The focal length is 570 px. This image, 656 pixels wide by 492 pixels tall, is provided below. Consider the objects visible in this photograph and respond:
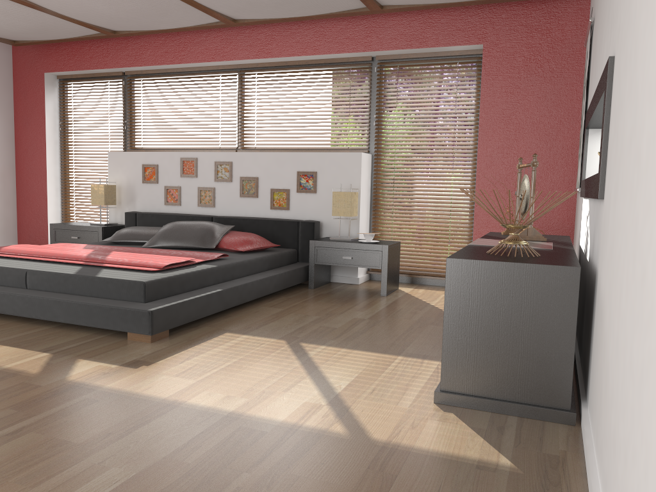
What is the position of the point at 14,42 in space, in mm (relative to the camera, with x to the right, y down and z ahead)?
(-3455, -2241, 6259)

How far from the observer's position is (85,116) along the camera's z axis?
262 inches

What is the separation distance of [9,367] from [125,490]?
4.55 ft

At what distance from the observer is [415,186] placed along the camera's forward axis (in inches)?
206

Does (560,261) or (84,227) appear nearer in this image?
(560,261)

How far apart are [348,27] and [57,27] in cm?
283

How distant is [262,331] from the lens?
344cm

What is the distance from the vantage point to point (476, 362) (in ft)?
7.53

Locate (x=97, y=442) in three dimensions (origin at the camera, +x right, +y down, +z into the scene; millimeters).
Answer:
(-780, 663, 1918)

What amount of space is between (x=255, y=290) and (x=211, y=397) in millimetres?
1818

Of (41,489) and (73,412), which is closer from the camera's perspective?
(41,489)

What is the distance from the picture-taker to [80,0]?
4617 mm

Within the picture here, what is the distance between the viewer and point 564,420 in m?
2.17

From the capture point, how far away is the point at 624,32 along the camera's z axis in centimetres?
174

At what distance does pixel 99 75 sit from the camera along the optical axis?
6434 millimetres

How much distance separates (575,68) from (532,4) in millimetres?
628

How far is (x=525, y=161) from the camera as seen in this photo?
15.4 feet

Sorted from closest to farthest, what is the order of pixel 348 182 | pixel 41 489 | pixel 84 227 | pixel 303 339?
1. pixel 41 489
2. pixel 303 339
3. pixel 348 182
4. pixel 84 227

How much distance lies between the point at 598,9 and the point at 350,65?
251 centimetres

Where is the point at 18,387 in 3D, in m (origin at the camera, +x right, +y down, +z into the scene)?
(-1.31, 0.60, 2.40)

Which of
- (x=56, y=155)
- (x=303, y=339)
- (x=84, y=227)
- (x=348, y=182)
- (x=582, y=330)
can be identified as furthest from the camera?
(x=56, y=155)

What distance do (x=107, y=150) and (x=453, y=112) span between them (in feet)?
12.9

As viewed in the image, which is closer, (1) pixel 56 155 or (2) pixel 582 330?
(2) pixel 582 330
